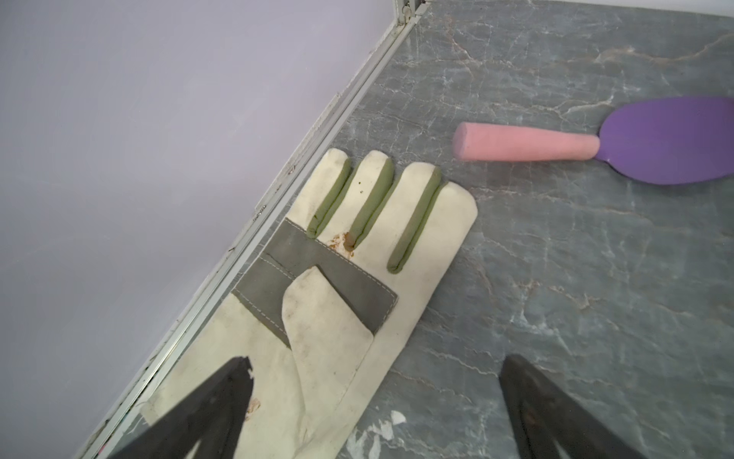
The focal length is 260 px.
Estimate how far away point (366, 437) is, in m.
0.158
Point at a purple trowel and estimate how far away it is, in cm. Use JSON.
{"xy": [666, 140], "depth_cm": 18.5}
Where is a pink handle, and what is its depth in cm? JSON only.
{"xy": [483, 142], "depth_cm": 18.8}
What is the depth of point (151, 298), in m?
0.228
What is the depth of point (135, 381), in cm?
21.7
